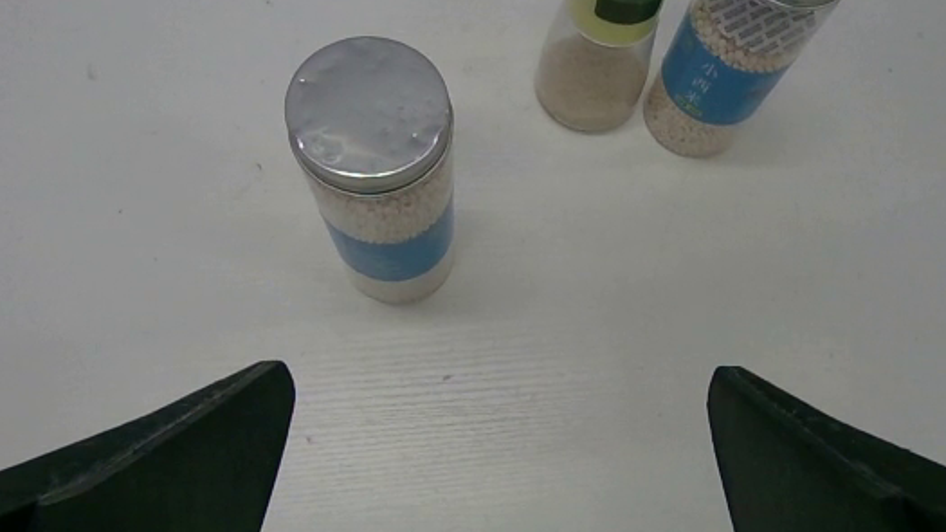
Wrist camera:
Q1. does the gripper's pointing line pass within 2 cm of the silver-lidded jar at pixel (377,161)
A1. No

Q2. Please find the distance between the green-lidded shaker at pixel (609,26) and the gripper's fingertips.
A2. Approx. 23.7 cm

Q3. Along the approach vector, what's the offset from the TCP to the silver-lidded jar at pixel (377,161)?
A3. Approx. 10.2 cm

